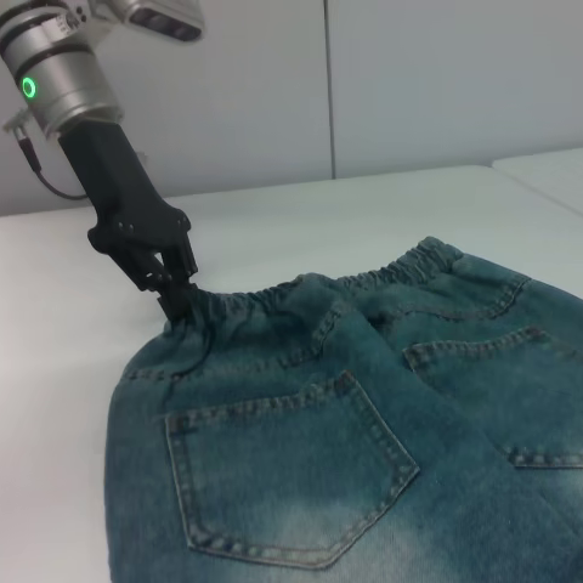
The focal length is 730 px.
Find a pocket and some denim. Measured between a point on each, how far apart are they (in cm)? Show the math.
Pocket: pixel (284, 479), depth ≈ 38.0 cm
Denim: pixel (428, 418), depth ≈ 40.3 cm
Difference across the image ≈ 8.0 cm
Depth difference = 40.3 − 38.0 = 2.3 cm
Distance = √(difference across the image² + depth difference²) = √(8.0² + 2.3²) = 8.3 cm
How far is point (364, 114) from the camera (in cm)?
82.6
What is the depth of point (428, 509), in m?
0.350
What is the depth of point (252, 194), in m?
0.811
